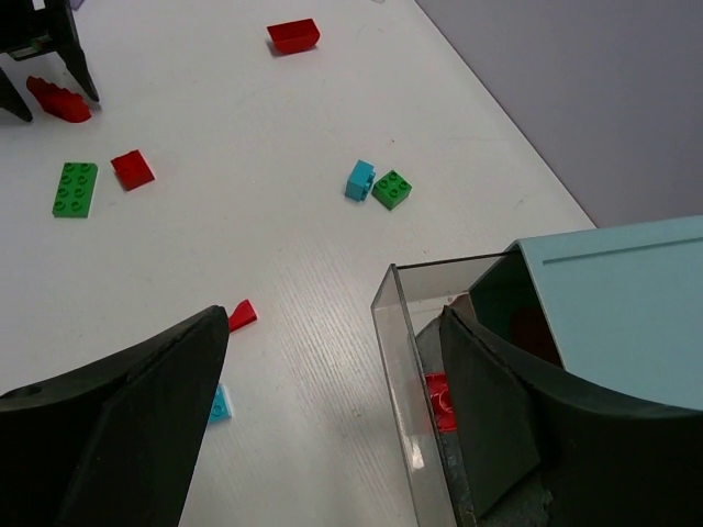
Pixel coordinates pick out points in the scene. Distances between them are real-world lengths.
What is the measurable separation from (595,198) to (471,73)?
24.5cm

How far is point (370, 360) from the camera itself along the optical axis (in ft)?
1.403

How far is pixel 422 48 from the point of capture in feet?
1.990

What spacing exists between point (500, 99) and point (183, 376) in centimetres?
58.7

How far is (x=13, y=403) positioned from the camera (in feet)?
0.218

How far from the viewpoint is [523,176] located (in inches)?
21.25

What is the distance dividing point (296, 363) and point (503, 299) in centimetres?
21.4

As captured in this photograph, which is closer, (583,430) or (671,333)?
(583,430)

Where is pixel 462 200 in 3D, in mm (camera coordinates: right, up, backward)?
(133, 83, -514)

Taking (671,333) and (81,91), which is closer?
(671,333)

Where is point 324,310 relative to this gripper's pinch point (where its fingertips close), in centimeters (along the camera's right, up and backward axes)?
(-2.2, -2.5, -29.3)

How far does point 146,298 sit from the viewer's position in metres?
0.425

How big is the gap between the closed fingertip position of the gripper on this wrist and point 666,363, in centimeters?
17.7

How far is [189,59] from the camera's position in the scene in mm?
551

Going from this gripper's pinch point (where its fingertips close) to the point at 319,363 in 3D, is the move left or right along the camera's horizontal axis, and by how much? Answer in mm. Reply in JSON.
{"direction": "left", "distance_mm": 26}

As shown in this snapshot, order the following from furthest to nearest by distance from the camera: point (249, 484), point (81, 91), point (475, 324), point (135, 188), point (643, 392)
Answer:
1. point (81, 91)
2. point (135, 188)
3. point (249, 484)
4. point (643, 392)
5. point (475, 324)

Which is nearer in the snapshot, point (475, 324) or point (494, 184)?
point (475, 324)

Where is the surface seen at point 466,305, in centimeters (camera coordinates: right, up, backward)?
(7.9, -2.5, -29.7)

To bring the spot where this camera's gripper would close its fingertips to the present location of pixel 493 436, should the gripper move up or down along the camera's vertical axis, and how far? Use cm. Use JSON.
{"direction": "down", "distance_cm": 2.1}

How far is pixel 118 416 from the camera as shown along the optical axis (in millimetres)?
80

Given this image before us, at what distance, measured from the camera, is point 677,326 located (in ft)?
0.722

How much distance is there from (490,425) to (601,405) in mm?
34

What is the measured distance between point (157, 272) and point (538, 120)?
0.483 metres

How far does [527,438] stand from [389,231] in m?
0.416

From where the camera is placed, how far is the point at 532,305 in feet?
0.962

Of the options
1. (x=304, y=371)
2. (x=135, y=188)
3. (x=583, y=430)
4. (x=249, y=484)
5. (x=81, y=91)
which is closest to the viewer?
(x=583, y=430)

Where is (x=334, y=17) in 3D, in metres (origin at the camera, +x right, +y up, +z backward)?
(-0.025, 0.362, -0.611)
